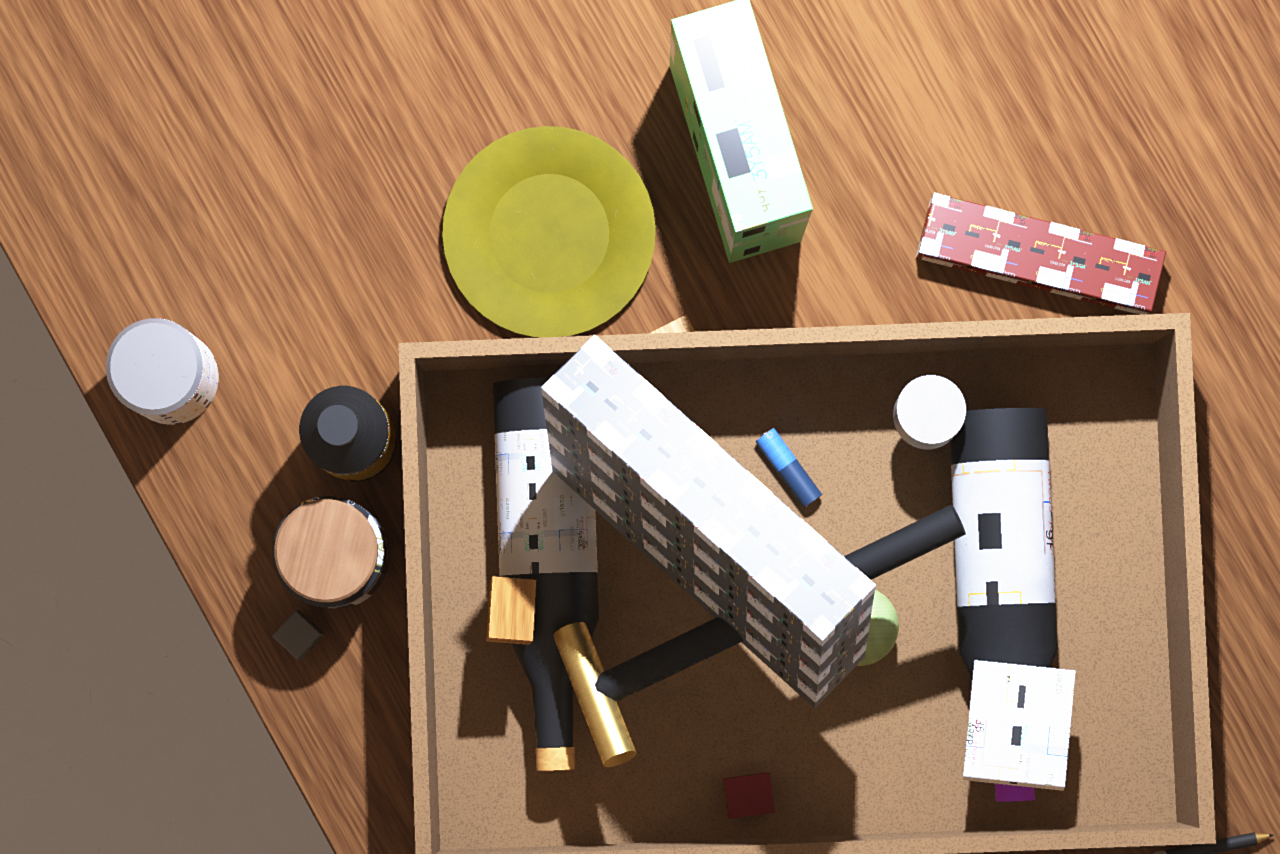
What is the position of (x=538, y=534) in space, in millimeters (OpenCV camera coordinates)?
(-78, 82, 2783)

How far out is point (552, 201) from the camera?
287.6 centimetres

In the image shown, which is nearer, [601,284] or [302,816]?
[601,284]

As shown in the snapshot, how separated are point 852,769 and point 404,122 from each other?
62.2 centimetres

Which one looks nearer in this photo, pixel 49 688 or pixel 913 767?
pixel 913 767

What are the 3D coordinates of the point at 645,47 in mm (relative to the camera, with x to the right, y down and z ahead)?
(4, -302, 2889)

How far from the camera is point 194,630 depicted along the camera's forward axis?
3615 mm

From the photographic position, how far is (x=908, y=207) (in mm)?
2879

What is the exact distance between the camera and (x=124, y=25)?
2.89 meters

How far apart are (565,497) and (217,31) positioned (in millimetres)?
473

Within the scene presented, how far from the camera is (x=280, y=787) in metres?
3.60

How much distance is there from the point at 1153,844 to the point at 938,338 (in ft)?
1.36

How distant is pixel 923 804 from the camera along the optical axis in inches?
111.95

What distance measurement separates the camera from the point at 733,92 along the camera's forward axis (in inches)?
105.66

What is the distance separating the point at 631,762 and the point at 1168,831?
16.64 inches

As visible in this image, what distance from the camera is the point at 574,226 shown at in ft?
9.43
